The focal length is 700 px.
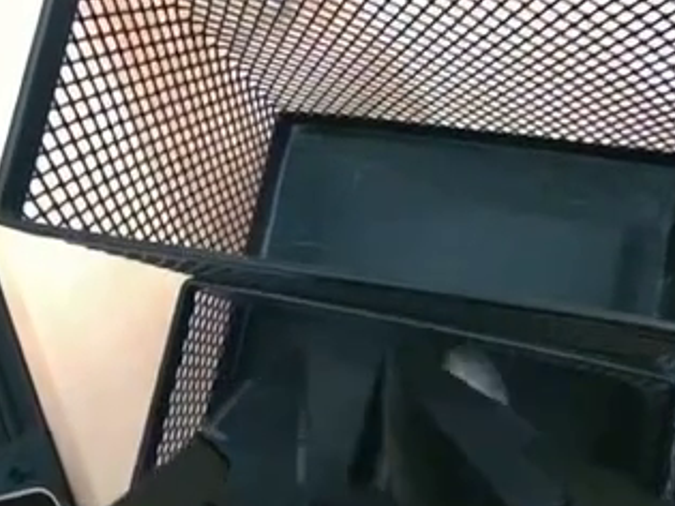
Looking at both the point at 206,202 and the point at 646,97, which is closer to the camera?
the point at 646,97

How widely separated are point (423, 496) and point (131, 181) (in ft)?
0.27

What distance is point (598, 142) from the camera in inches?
6.71

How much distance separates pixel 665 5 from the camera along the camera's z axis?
4.49 inches

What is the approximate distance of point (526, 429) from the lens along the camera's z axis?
0.257 feet

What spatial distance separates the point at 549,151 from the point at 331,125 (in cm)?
5.8

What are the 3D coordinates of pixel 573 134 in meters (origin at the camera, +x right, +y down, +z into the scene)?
(0.055, -0.028, 0.169)

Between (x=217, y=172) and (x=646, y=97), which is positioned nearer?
(x=646, y=97)

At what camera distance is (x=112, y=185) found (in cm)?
12.9

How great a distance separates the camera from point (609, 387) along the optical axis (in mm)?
160

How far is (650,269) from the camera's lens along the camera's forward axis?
165 millimetres

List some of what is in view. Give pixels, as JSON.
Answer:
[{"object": "tall mesh bin", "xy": [468, 121]}]

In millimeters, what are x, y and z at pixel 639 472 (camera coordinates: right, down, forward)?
(64, 47, 152)

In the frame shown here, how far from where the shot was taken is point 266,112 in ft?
0.62

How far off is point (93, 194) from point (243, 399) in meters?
0.06

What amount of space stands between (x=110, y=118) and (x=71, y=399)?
0.359ft

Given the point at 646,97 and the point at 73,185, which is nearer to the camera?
the point at 73,185

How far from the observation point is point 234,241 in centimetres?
18.0
